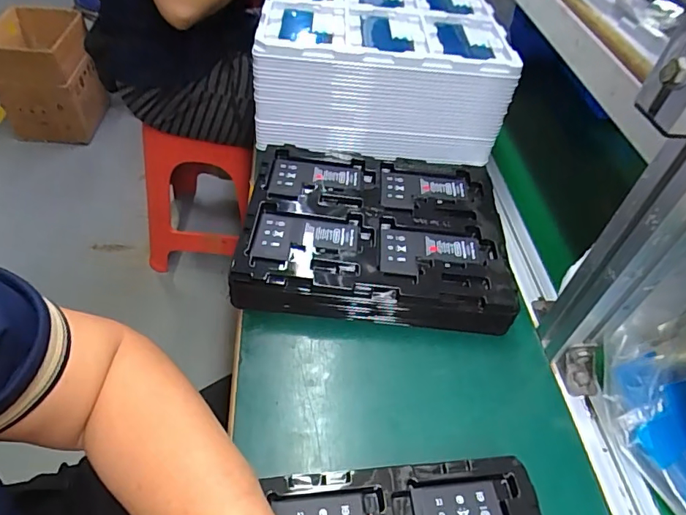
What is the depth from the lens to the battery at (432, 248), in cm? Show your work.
Edges: (380, 250), (484, 260)
Actual span parallel to the image plane ≈ 10.8 cm
Span in the image = √((484 - 380)² + (260 - 250)²) = 104 px
Focal length ≈ 470 px
Distance = focal length · actual span / span in the image = 470 · 10.8 / 104 = 48.8 cm
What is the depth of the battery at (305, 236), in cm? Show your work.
Edges: (253, 235), (357, 245)
Actual span parallel to the image plane ≈ 10.7 cm
Span in the image = √((357 - 253)² + (245 - 235)²) = 104 px
Distance = focal length · actual span / span in the image = 470 · 10.7 / 104 = 48.4 cm
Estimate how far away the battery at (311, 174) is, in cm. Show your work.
Edges: (270, 176), (360, 186)
Actual span parallel to the image plane ≈ 10.5 cm
Span in the image = √((360 - 270)² + (186 - 176)²) = 91 px
Distance = focal length · actual span / span in the image = 470 · 10.5 / 91 = 54.2 cm
